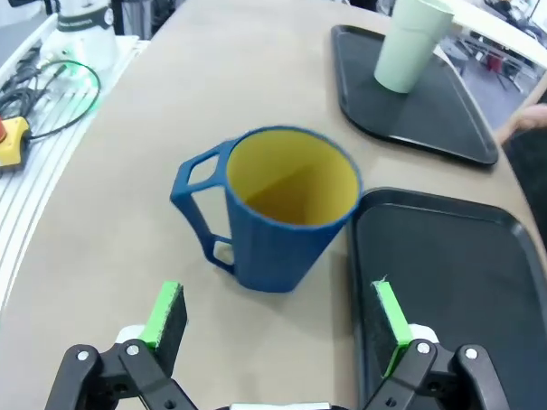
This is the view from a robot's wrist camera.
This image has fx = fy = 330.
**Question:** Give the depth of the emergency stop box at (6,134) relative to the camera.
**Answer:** about 0.404 meters

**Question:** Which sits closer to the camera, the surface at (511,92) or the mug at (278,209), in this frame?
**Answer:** the mug at (278,209)

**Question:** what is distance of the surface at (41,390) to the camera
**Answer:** about 0.172 meters

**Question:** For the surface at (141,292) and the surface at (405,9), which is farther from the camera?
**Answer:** the surface at (405,9)

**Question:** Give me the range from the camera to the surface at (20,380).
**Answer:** about 0.171 meters

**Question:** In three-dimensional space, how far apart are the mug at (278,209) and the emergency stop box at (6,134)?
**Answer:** about 0.490 meters

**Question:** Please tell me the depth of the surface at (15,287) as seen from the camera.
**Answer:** about 0.214 meters

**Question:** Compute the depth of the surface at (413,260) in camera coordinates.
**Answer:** about 0.288 meters

